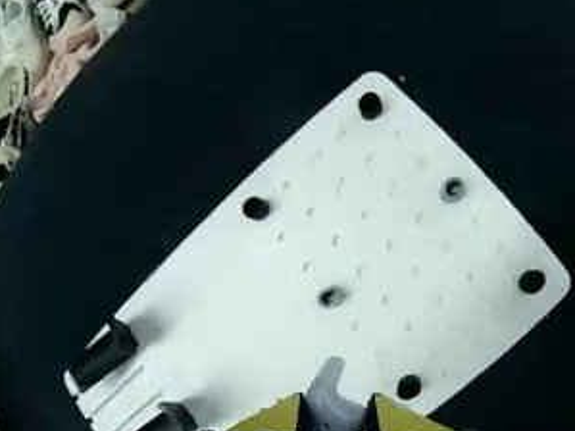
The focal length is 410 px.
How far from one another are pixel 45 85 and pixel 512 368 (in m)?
0.727

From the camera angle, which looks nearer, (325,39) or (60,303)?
(325,39)

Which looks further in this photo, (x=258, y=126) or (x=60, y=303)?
(x=60, y=303)

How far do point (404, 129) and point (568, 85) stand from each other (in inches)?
4.09

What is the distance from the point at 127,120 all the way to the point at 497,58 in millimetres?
242

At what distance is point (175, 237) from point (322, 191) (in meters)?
0.095

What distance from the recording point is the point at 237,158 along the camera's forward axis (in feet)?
0.773

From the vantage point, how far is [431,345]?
18.4 cm

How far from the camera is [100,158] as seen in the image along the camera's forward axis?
0.271 m

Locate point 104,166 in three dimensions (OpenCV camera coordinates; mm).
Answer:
(-131, -36, 269)

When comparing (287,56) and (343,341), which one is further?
(287,56)

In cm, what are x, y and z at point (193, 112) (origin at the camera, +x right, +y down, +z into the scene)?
(-6.1, -6.6, 25.0)

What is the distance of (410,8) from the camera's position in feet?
0.711

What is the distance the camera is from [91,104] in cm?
28.3

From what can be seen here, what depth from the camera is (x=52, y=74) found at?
55.7cm

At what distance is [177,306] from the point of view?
228 millimetres

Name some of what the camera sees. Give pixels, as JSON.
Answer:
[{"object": "small pale earbud", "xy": [329, 393]}]

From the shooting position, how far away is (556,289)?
0.168 meters
